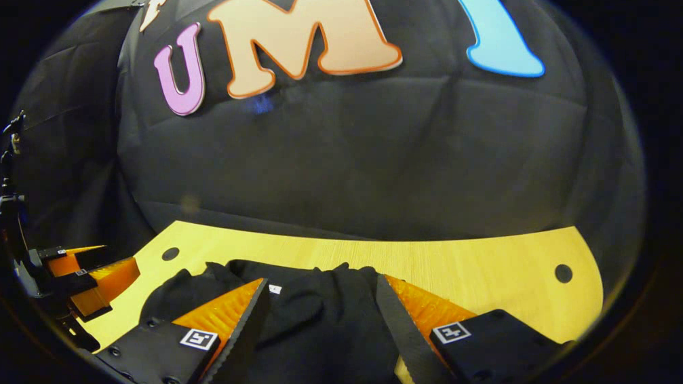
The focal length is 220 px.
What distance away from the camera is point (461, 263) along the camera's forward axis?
31.6 centimetres

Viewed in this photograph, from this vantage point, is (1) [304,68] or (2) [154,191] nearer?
(1) [304,68]

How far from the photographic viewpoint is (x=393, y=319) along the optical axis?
0.10 metres

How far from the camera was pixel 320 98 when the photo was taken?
0.40 m

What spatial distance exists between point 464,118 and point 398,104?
0.413ft

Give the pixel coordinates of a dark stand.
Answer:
(9, 199)

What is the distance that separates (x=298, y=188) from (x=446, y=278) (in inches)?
14.35

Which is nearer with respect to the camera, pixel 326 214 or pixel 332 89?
pixel 332 89

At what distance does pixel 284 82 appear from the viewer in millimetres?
396

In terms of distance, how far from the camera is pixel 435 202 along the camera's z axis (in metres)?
0.42

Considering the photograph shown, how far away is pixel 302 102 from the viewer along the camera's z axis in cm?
41.0

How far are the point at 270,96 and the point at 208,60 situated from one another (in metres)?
0.23

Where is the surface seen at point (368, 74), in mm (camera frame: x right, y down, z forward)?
(55, -242, 357)

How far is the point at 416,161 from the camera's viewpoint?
1.319 ft

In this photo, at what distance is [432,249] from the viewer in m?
0.36

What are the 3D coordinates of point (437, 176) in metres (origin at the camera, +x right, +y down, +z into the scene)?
(0.184, -0.036, 0.402)

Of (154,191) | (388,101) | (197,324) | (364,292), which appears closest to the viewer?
(197,324)

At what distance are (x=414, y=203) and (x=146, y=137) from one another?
0.91 metres

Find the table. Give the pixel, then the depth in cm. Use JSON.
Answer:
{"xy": [485, 266], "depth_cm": 29.6}
